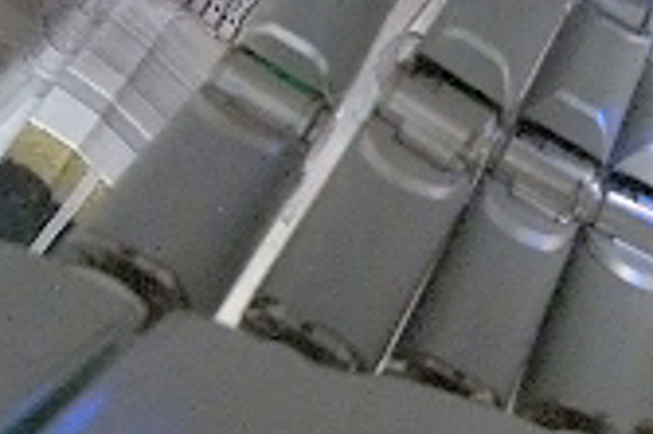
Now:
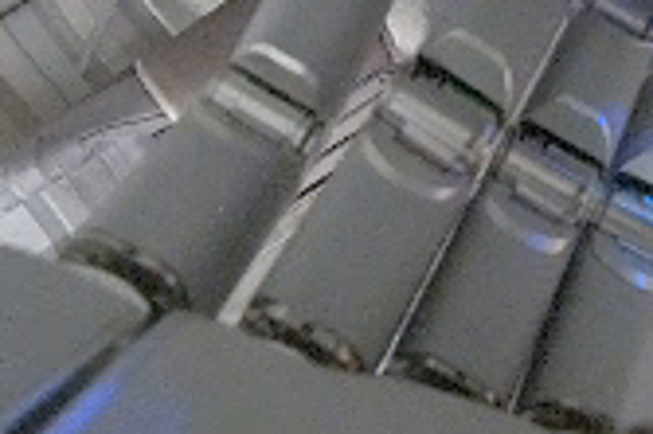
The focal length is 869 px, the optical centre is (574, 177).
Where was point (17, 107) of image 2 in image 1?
out of view
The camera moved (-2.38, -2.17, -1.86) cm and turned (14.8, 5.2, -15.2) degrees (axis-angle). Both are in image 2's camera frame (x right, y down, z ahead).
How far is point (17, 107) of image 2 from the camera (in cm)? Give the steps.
Same point in image 1: out of view, so can't triangulate
Depth ≈ 61.1 cm
